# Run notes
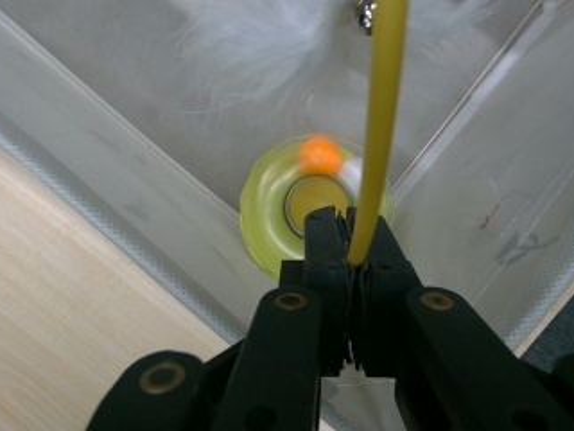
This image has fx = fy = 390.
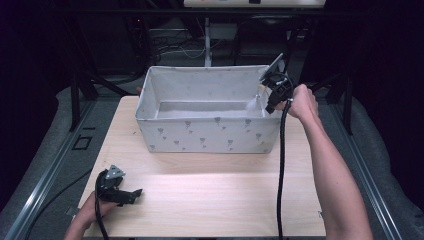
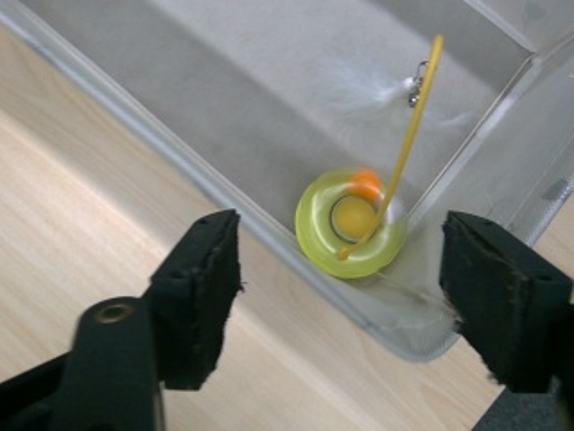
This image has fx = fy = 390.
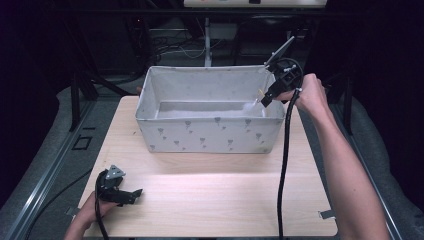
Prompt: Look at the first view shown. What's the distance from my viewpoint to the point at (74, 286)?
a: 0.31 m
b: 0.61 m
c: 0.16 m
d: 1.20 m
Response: a

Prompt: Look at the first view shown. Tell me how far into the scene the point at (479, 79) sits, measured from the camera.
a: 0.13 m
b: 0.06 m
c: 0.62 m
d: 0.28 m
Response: d

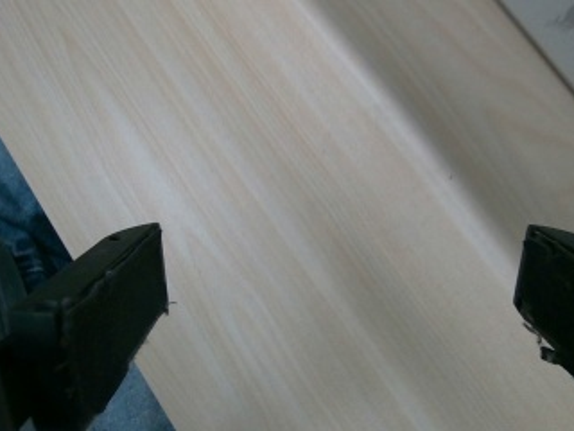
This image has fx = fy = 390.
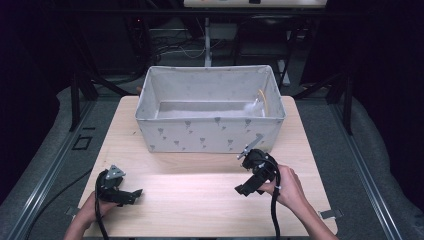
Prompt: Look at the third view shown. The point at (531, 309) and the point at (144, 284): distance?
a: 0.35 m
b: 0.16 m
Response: a

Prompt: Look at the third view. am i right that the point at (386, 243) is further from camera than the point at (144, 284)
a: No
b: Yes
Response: a

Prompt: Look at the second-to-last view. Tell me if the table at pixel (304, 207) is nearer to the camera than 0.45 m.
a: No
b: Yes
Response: b

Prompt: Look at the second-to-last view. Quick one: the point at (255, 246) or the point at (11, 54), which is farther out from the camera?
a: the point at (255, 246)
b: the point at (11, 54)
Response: b

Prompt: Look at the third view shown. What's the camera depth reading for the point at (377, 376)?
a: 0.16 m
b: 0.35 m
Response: b

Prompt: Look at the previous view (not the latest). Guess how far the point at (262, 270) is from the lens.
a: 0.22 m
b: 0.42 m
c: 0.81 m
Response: a

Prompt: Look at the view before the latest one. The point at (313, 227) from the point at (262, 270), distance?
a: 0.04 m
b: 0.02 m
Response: a

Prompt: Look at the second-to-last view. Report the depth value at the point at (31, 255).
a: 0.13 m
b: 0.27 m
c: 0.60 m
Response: b

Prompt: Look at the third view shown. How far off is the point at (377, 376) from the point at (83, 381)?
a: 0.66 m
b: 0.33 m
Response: b

